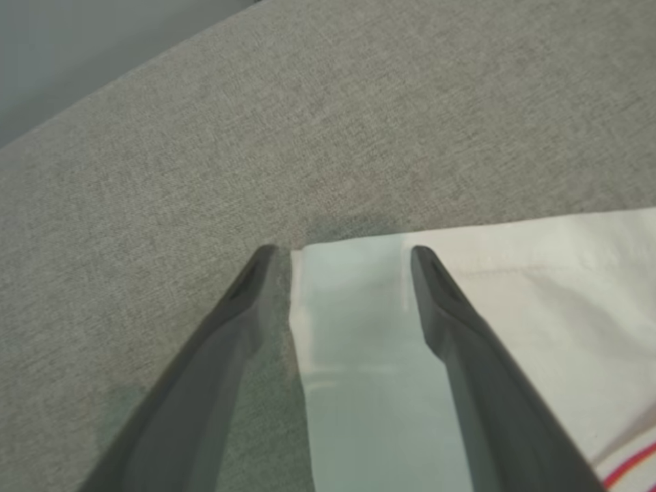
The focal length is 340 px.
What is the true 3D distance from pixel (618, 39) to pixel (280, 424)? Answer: roughly 19.4 centimetres
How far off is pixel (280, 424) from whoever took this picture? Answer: 11.1 centimetres.
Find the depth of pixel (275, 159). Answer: Roughly 12.5 centimetres.
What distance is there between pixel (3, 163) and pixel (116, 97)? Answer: Straight line: 5.8 centimetres.
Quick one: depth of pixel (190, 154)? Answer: About 13.0 centimetres.
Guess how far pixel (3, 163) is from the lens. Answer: Roughly 14.1 centimetres.
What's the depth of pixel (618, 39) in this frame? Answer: The camera is 12.3 centimetres from pixel (618, 39).
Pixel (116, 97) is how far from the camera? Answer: Maybe 14.2 centimetres.
